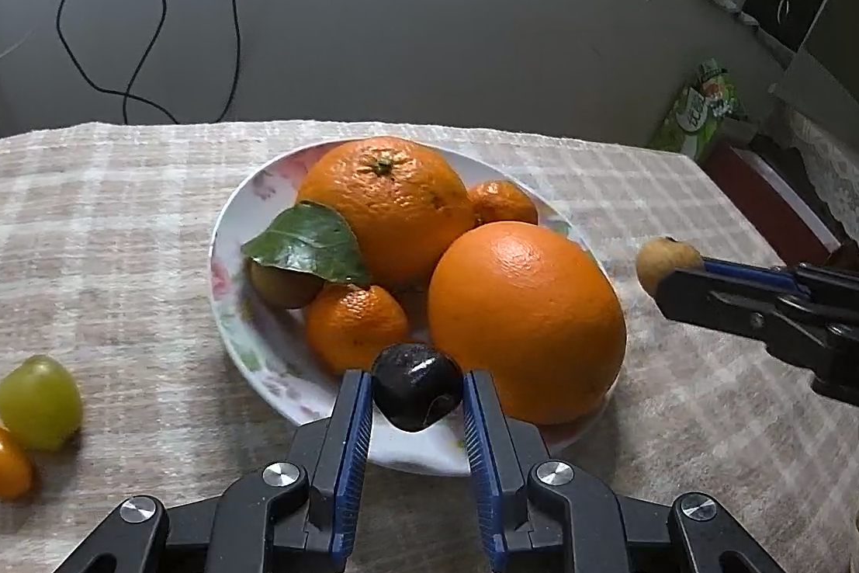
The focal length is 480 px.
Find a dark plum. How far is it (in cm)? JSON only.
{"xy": [416, 387], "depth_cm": 11.5}
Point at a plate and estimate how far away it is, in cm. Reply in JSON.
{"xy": [230, 242], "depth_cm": 17.6}
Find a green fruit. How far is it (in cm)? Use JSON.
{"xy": [37, 401], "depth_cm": 11.6}
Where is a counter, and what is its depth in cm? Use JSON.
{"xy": [39, 227], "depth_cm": 18.5}
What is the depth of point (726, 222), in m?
0.388
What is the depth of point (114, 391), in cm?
14.9
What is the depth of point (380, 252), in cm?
17.0
